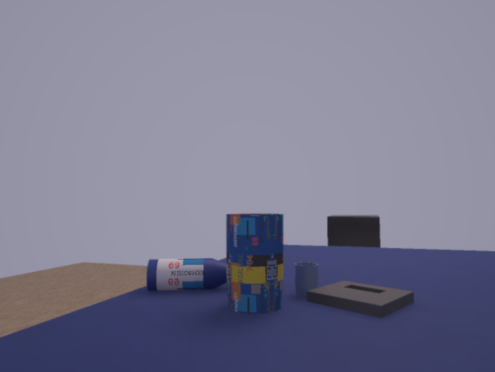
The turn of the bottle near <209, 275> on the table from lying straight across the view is 6°.
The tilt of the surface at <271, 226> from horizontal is 90°.
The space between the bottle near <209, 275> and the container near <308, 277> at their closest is 89 millimetres.
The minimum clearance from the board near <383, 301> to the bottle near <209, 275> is 119 millimetres.
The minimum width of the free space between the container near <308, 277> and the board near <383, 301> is 7 millimetres.
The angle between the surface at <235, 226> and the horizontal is 90°.
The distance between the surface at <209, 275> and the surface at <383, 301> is 257 millimetres.
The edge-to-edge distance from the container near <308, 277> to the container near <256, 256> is 44 millimetres.
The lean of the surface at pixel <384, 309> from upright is 0°.
